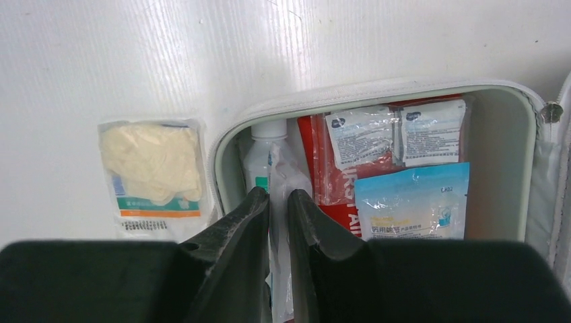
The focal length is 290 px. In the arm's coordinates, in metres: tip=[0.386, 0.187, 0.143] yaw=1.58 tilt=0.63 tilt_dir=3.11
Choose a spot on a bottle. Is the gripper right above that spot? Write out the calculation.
Bottle: at (268, 131)
Where the gripper would land: (278, 195)
Offset right in the picture: about -0.007 m
Offset up in the picture: about 0.020 m
Picture right, in the arm's axes = (cos(yaw), sin(yaw)) = (cos(1.58), sin(1.58)) = (-0.009, 1.000)
Picture up, in the arm's axes = (-sin(yaw), cos(yaw)) = (-1.000, -0.009)
Move = offset right * picture right + offset up * picture up = -0.007 * (-0.009, 1.000) + 0.020 * (-1.000, -0.009) = (-0.020, -0.007) m
Goal = tip + move = (0.386, 0.187) + (-0.020, -0.007) = (0.366, 0.180) m
Distance to move = sqrt((-0.020)^2 + (-0.007)^2) = 0.021 m
Lined up (within 0.02 m)? 0.021 >= 0.02, so no
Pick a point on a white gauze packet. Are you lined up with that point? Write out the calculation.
White gauze packet: at (431, 120)
Where the gripper would land: (278, 195)
Offset right in the picture: about 0.118 m
Offset up in the picture: about 0.030 m
Picture right, in the arm's axes = (cos(yaw), sin(yaw)) = (cos(1.58), sin(1.58)) = (-0.009, 1.000)
Picture up, in the arm's axes = (-sin(yaw), cos(yaw)) = (-1.000, -0.009)
Move = offset right * picture right + offset up * picture up = 0.118 * (-0.009, 1.000) + 0.030 * (-1.000, -0.009) = (-0.031, 0.118) m
Goal = tip + move = (0.386, 0.187) + (-0.031, 0.118) = (0.355, 0.305) m
Distance to move = sqrt((-0.031)^2 + 0.118^2) = 0.122 m
Lined up (within 0.02 m)? 0.122 >= 0.02, so no
